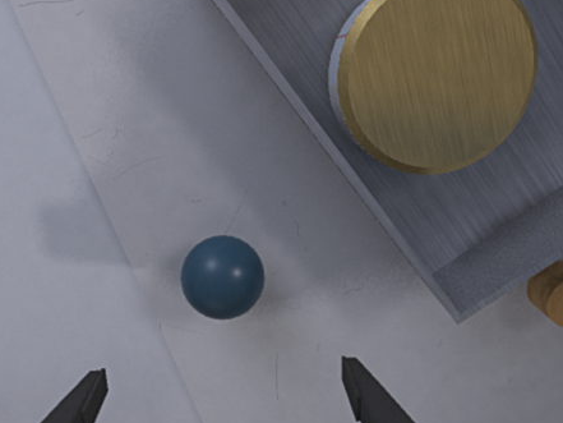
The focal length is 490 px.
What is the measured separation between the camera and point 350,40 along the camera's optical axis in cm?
20.6

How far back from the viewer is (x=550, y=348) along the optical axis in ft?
0.966

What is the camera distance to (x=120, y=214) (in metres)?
0.258

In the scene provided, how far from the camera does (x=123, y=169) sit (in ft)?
0.824

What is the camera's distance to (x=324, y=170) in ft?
0.844

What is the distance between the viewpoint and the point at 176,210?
259mm

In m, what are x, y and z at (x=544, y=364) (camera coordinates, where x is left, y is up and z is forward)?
(-0.156, -0.091, 0.298)

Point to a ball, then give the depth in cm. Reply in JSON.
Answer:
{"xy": [222, 277], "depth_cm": 22.7}

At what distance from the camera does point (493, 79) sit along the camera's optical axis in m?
0.211

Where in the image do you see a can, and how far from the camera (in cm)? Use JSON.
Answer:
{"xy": [434, 69], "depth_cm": 20.9}

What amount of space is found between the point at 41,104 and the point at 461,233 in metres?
0.228

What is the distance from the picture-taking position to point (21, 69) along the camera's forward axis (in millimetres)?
238

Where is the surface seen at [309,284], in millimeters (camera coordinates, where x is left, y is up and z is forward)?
(-15, -41, 275)
